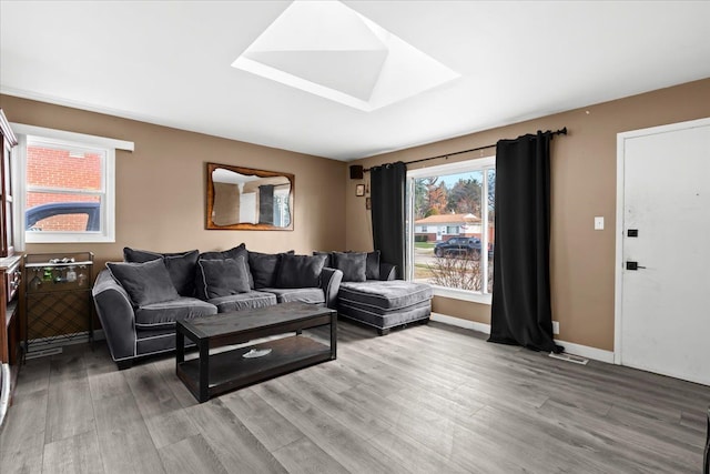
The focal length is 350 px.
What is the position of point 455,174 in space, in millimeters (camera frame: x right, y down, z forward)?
(1327, -821, 4582)

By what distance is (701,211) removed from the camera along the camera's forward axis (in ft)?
9.00

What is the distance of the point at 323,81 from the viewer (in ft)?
10.2

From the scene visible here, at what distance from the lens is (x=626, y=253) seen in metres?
3.12

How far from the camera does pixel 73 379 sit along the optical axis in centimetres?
266

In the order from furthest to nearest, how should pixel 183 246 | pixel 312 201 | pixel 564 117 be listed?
1. pixel 312 201
2. pixel 183 246
3. pixel 564 117

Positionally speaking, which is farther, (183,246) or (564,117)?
(183,246)

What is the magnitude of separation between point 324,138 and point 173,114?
1764 millimetres

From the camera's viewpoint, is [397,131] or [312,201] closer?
[397,131]

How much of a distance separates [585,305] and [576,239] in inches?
25.5

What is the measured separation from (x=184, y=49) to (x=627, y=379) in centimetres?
422

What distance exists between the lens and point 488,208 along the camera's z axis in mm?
4223

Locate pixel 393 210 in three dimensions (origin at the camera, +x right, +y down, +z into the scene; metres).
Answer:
(0.56, -0.39, 5.07)

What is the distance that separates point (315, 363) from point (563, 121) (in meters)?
3.37

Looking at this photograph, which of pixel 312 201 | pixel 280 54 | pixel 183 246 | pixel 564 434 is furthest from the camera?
pixel 312 201

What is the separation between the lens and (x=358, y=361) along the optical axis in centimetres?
315

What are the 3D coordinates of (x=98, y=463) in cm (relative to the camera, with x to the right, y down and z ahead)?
(-127, 112, 172)

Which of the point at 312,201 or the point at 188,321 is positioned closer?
the point at 188,321

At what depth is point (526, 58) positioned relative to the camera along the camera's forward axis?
247 cm

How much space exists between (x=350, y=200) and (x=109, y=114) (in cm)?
344

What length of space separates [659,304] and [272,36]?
384 cm

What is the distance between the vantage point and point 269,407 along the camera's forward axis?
2283mm

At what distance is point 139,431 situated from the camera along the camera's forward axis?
1993 mm
